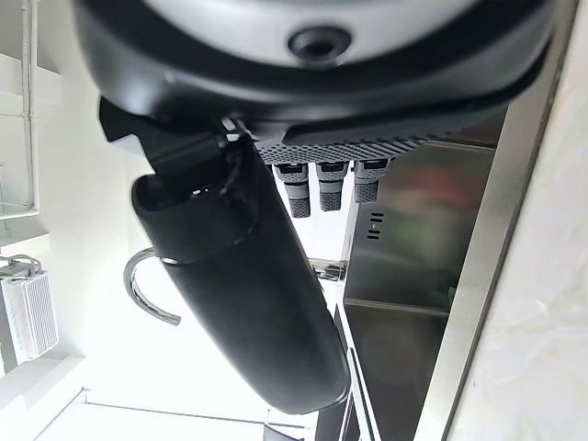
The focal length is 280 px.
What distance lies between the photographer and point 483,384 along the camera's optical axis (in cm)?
14.2

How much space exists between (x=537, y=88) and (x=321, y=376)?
0.159 m

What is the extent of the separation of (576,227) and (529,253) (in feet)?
0.083

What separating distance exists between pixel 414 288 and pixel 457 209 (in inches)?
5.39

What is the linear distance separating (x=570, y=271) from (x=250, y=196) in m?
0.121

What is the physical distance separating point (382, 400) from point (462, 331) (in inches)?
6.62

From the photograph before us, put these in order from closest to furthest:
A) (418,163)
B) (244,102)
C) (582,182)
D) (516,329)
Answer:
(244,102) < (582,182) < (516,329) < (418,163)

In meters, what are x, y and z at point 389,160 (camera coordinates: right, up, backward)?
(0.048, 0.035, -0.139)

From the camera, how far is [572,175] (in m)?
0.104

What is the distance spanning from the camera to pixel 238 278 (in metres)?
0.061

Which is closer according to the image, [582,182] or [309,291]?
[309,291]

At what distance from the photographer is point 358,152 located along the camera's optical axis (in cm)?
8.9

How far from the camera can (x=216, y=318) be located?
0.065 meters

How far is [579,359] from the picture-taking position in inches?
3.63

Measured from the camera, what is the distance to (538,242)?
0.119 metres

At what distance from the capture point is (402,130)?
0.059m

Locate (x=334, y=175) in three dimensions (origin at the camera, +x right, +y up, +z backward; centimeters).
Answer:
(2.3, 3.0, -15.3)

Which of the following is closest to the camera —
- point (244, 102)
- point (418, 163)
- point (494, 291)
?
point (244, 102)

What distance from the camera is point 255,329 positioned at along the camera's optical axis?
0.067m

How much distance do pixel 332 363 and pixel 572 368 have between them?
0.088m

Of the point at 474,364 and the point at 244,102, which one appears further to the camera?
the point at 474,364

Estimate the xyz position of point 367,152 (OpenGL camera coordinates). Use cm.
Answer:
(2.4, 2.5, -8.8)

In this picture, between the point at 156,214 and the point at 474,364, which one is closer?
the point at 156,214
